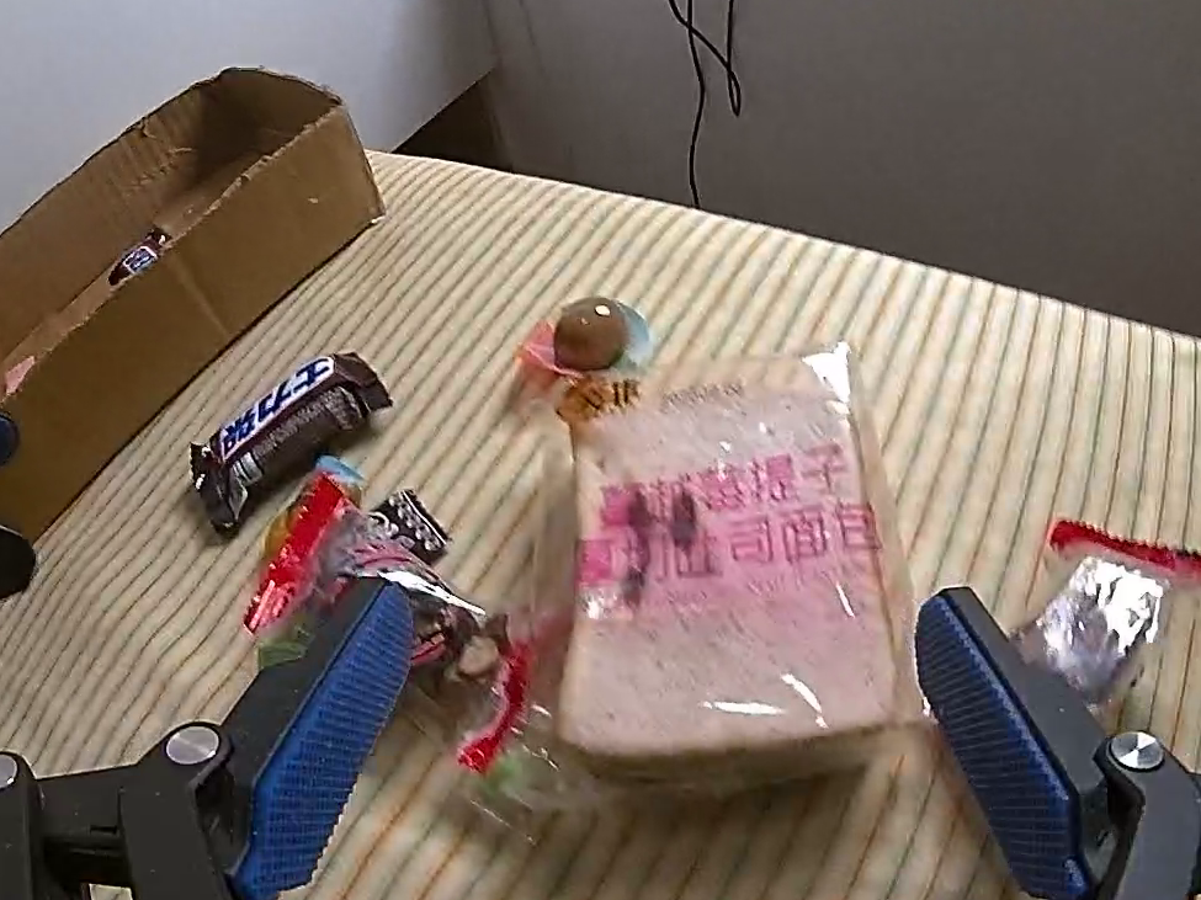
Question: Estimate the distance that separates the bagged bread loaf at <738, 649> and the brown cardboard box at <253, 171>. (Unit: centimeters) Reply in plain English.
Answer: I get 25.7 centimetres.

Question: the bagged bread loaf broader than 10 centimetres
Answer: No

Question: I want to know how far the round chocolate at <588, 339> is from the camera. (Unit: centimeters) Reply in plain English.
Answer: I'd say 25.8 centimetres.

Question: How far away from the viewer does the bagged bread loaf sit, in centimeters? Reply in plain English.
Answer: About 16.2 centimetres.

